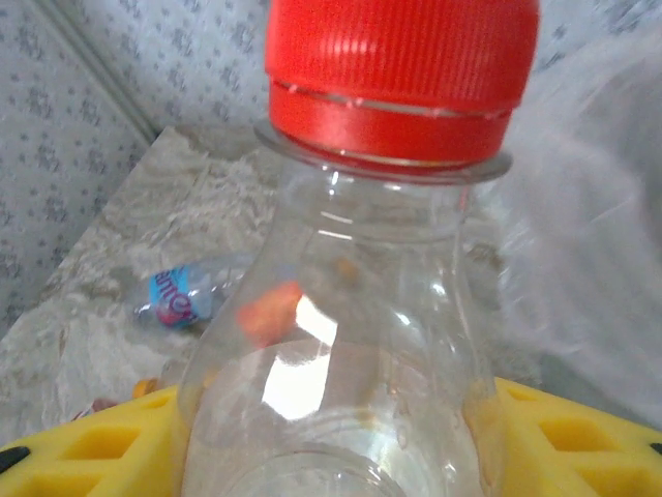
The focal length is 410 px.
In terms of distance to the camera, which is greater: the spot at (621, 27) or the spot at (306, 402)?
spot at (621, 27)

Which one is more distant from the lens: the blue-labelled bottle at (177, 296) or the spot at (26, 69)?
spot at (26, 69)

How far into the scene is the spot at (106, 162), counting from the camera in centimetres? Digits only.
76.2

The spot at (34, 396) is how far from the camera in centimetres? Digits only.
51.7

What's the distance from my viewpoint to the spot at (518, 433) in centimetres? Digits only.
6.6

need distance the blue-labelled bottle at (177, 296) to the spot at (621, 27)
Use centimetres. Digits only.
55.2

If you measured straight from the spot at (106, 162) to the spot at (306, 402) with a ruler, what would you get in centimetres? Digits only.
83.3

